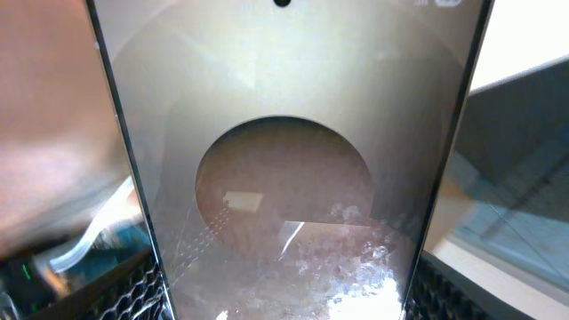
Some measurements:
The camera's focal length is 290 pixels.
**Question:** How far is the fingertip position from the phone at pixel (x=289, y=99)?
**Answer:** 5.5 centimetres.

